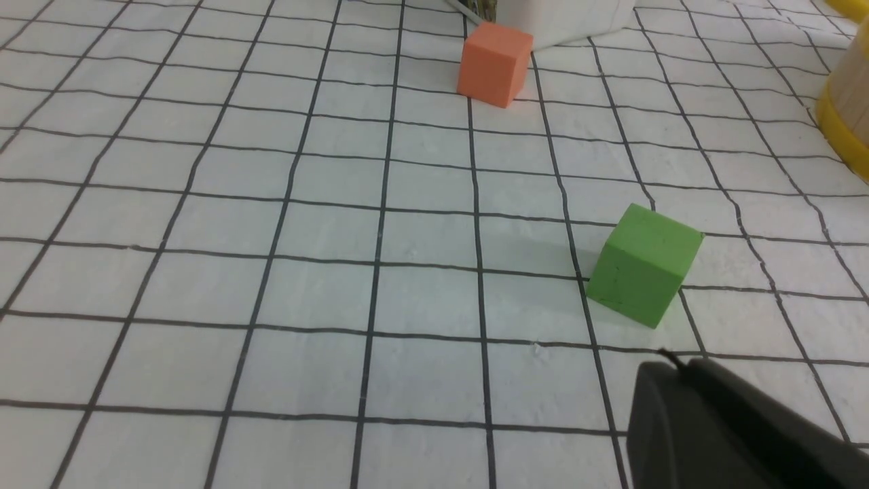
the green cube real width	4 cm
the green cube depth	26 cm
